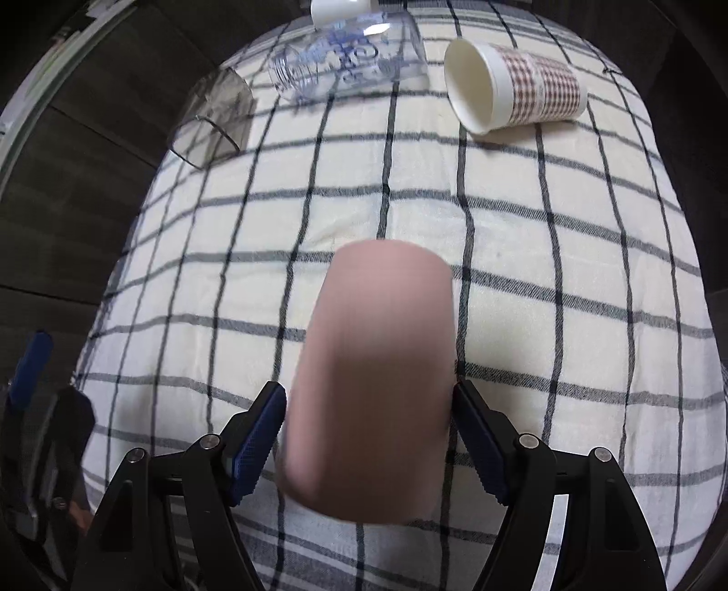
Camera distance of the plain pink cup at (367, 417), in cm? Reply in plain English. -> The distance from the camera to the plain pink cup at (367, 417) is 8.8cm.
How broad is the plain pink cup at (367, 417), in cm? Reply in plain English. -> The real width of the plain pink cup at (367, 417) is roughly 6.1cm.
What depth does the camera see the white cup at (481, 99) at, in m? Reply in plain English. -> In this image, the depth of the white cup at (481, 99) is roughly 0.133m.
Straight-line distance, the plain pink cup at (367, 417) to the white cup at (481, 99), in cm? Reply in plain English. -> The vector from the plain pink cup at (367, 417) to the white cup at (481, 99) has a length of 19.6cm.
